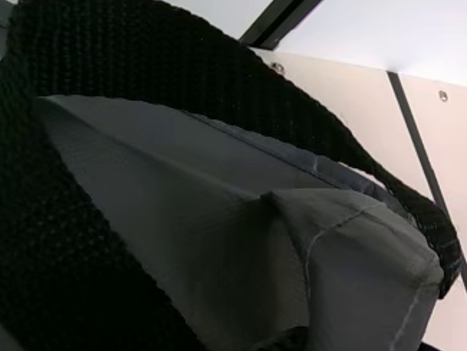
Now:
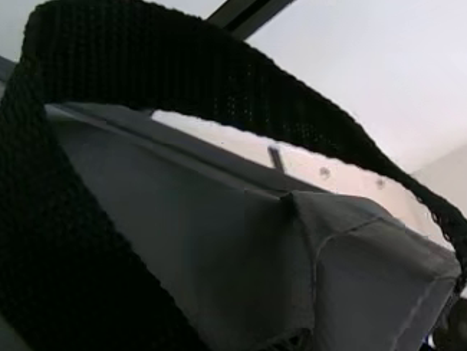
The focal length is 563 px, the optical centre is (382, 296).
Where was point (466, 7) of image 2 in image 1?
out of view
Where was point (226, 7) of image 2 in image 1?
out of view
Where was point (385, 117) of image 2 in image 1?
out of view
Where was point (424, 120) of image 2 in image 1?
out of view
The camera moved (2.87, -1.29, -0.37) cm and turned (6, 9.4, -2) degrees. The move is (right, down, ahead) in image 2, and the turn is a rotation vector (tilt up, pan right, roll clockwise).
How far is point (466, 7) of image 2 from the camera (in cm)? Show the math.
Same point in image 1: out of view, so can't triangulate
Depth ~ 48.1 cm
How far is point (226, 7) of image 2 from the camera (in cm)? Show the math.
Same point in image 1: out of view, so can't triangulate
Depth ~ 38.4 cm
